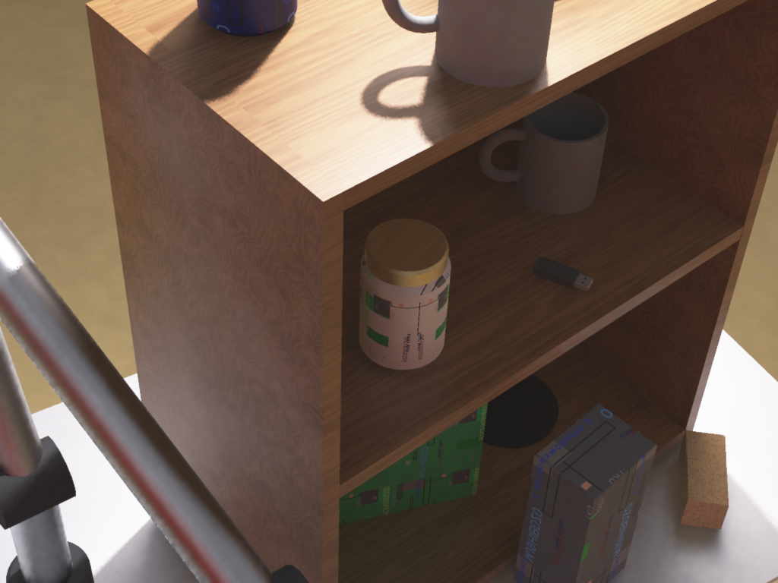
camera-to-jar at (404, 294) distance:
97.2 centimetres.
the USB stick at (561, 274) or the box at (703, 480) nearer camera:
The USB stick.
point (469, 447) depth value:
123.1 centimetres.
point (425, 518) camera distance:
126.4 centimetres.
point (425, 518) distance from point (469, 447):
8.5 centimetres.
